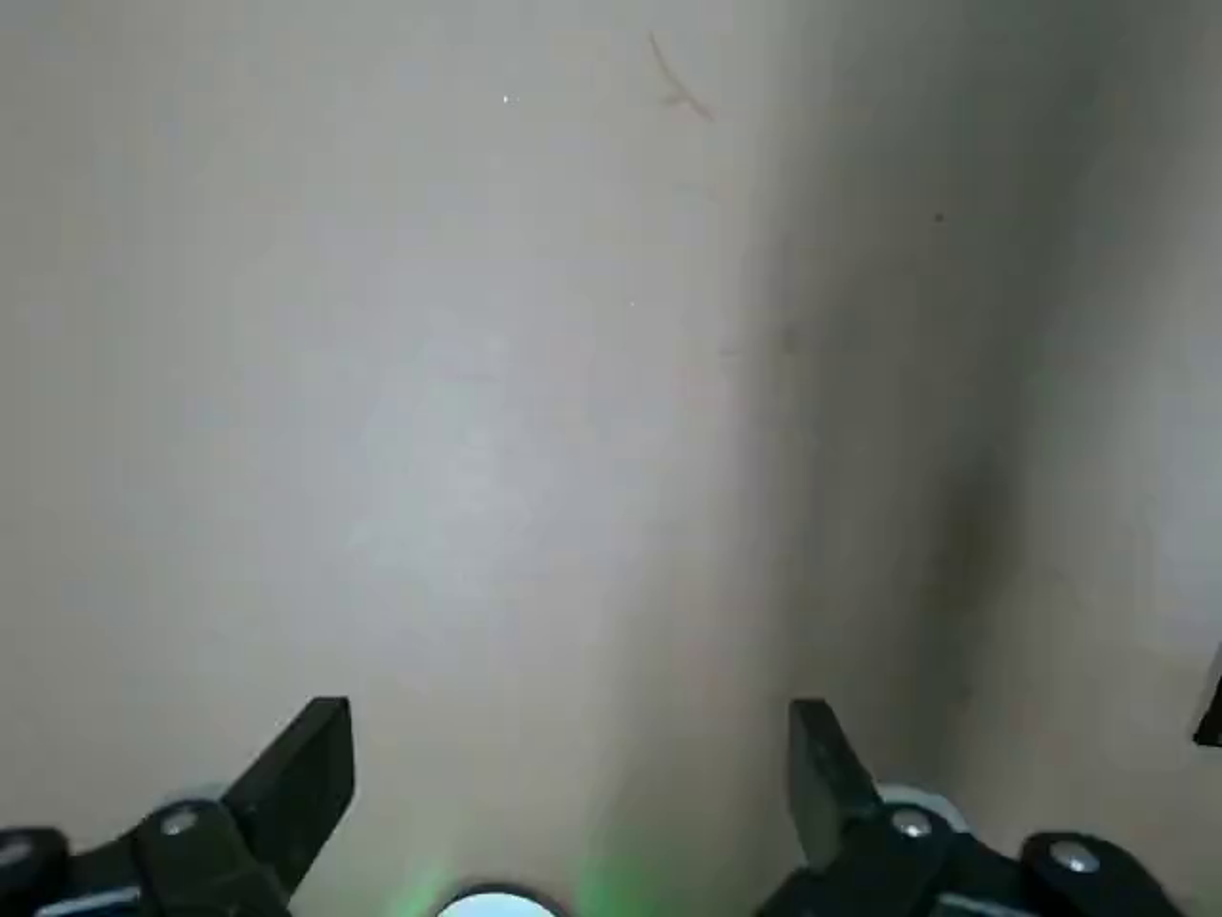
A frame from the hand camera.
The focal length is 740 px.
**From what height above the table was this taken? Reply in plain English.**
The camera is at 58.3 centimeters.

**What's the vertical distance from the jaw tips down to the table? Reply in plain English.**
The drop is 44.4 centimeters.

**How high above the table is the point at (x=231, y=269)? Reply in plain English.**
Its height is 0.0 centimeters.

